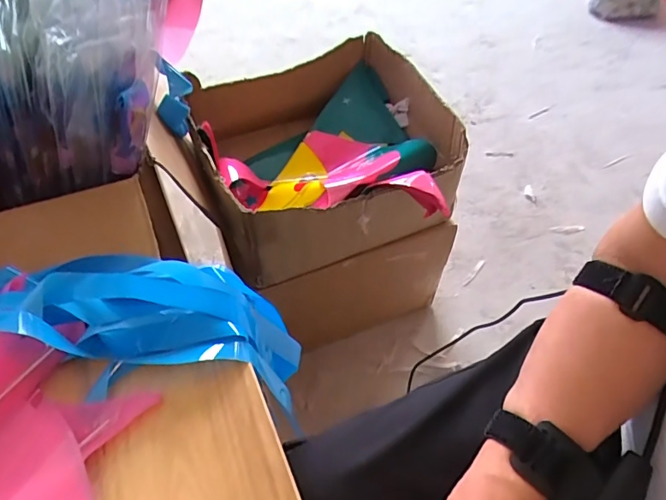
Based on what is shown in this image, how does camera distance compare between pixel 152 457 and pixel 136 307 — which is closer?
pixel 152 457

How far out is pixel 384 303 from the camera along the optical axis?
3.127 ft

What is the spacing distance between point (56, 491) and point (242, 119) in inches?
32.78

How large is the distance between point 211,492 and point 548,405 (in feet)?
0.802

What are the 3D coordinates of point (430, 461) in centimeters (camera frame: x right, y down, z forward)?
(7.6, 16.5, 37.3)

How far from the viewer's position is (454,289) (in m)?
1.089

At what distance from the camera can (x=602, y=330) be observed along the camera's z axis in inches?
11.81

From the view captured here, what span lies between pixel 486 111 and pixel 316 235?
0.973 meters

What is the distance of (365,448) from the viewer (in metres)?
0.381

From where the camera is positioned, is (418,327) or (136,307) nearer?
(136,307)

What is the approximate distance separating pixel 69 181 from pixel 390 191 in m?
0.413

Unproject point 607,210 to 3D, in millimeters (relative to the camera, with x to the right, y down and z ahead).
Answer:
(720, -104, 1254)

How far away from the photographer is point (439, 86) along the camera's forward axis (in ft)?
5.304

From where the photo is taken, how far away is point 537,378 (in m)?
0.306

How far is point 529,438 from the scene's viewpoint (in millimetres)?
286

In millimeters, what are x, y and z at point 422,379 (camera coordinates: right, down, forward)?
(177, 256, 945)

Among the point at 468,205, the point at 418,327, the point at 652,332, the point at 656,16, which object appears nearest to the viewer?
the point at 652,332

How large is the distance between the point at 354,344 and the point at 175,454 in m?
0.634

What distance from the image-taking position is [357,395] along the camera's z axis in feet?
3.151

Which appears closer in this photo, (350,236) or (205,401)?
(205,401)

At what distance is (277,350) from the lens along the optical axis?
53.2cm

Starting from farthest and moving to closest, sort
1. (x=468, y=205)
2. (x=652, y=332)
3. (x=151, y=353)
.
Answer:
(x=468, y=205)
(x=151, y=353)
(x=652, y=332)

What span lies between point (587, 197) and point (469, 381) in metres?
1.058
